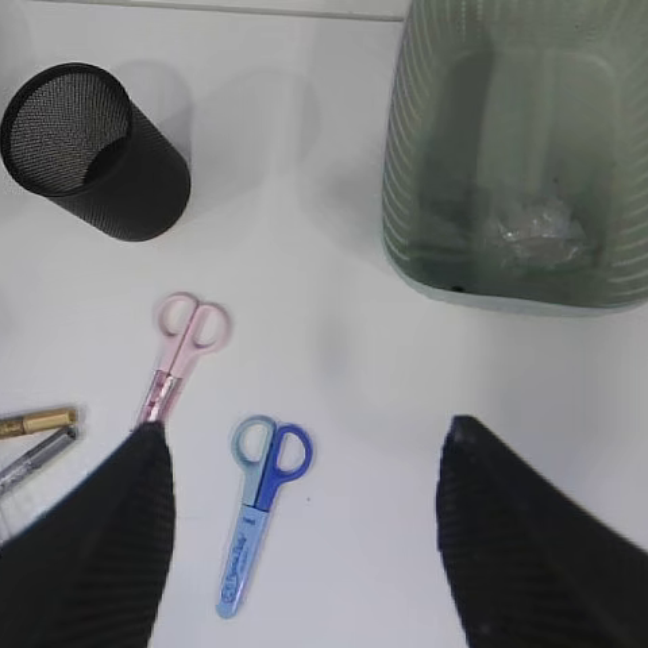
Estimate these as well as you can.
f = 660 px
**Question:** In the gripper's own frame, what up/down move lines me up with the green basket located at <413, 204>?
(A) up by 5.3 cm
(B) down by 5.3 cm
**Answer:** B

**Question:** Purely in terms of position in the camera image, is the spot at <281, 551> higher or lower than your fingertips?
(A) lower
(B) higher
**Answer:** A

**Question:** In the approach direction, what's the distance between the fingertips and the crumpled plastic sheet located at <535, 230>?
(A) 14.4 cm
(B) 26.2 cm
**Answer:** B

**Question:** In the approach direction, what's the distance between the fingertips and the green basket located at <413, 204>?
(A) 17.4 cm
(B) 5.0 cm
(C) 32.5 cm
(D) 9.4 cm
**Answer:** C

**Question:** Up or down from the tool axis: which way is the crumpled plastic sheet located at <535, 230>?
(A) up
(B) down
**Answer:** B

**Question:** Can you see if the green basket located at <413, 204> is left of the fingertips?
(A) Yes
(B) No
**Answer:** B

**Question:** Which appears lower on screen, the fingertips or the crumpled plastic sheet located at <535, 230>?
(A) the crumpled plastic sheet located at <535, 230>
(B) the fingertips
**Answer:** B

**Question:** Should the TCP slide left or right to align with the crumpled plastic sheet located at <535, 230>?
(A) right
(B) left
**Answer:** A

